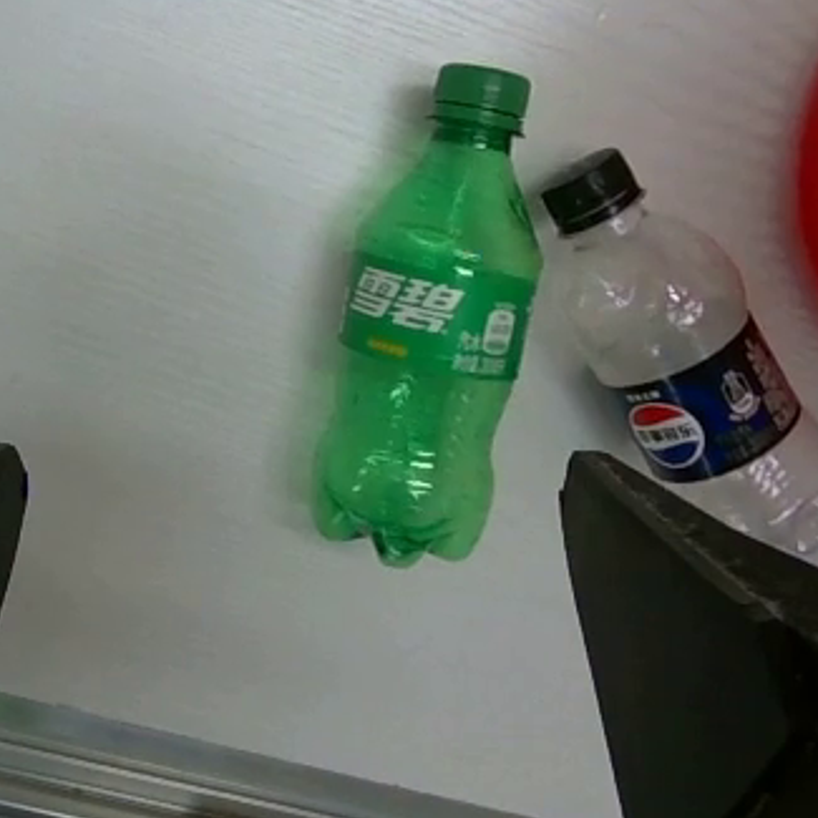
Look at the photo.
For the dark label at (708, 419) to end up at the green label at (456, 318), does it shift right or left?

Left.

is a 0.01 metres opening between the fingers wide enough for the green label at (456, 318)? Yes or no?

No.

